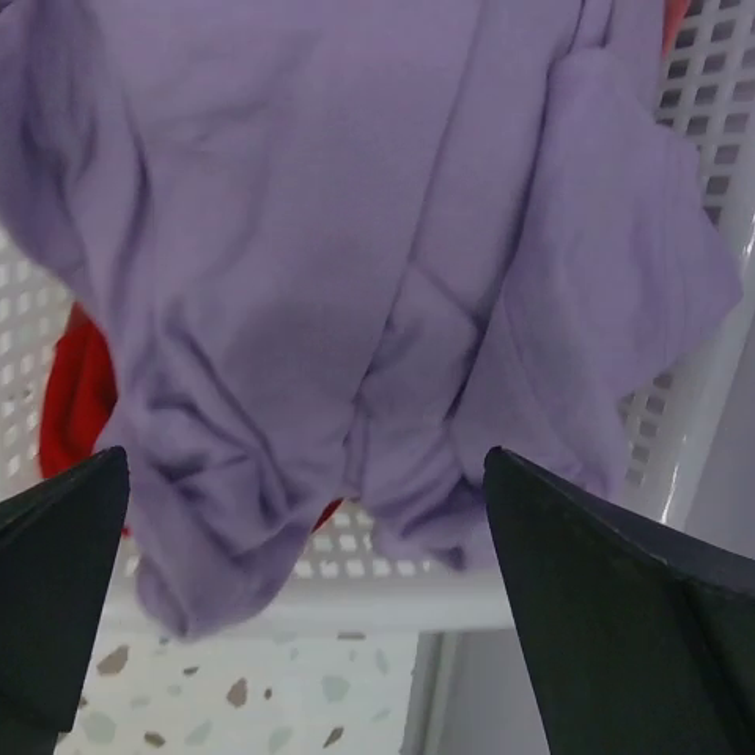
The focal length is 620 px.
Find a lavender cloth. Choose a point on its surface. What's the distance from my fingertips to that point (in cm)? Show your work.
Where the fingertips would meet: pixel (304, 461), depth ≈ 14.9 cm
Lavender cloth: pixel (376, 243), depth ≈ 17.2 cm
Forward = object depth − fingertip depth = 17.2 − 14.9 = 2.3 cm
Right of the fingertips ≈ 2.0 cm
Down from the fingertips ≈ -5.8 cm
Total distance = √(forward² + right² + down²) = √(2.3² + 2.0² + (-5.8)²) = 6.6 cm
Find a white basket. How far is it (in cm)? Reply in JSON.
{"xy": [732, 71], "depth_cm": 21.4}
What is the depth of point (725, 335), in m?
0.219
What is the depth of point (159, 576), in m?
0.200
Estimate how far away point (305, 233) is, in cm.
17.2
